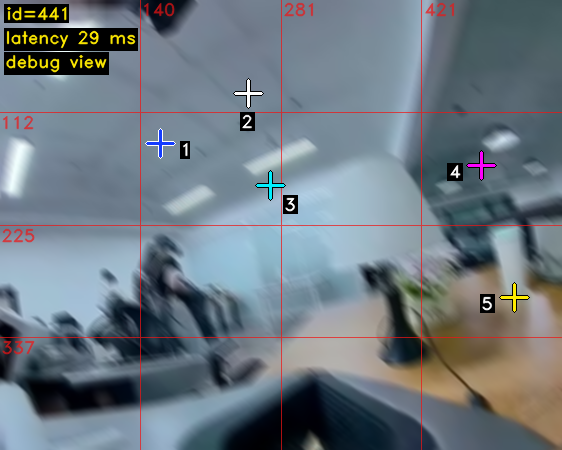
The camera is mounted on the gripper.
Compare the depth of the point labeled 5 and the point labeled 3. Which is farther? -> The point labeled 3
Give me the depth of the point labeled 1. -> 12.3 feet
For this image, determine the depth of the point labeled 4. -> 14.7 feet
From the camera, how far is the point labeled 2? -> 10.7 feet
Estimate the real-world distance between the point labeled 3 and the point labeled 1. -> 8.2 feet
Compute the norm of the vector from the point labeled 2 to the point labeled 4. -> 19.8 feet
